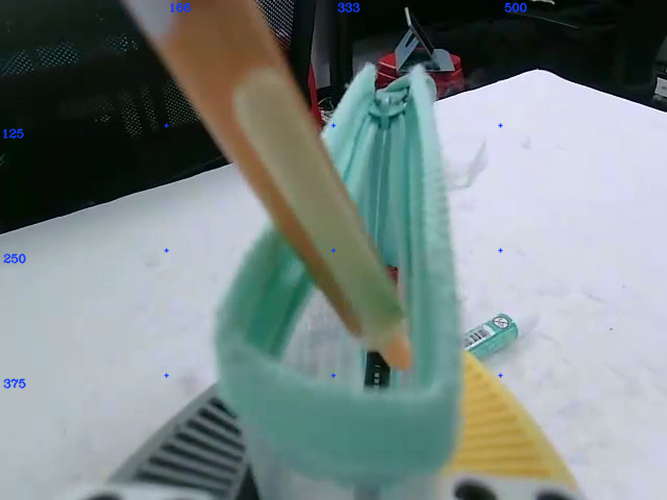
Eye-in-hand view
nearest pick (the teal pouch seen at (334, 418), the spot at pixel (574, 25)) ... The teal pouch seen at (334, 418)
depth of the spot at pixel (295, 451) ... 7.4 centimetres
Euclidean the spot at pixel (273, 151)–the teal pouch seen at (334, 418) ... 4.2 centimetres
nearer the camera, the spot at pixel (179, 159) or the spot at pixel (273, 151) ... The spot at pixel (273, 151)
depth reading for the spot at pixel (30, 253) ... 40.9 centimetres
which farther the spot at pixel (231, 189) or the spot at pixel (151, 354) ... The spot at pixel (231, 189)
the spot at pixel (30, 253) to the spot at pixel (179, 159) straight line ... 27.0 centimetres
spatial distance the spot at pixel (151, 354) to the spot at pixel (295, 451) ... 27.6 centimetres
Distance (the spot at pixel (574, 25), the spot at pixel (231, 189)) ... 140.9 centimetres
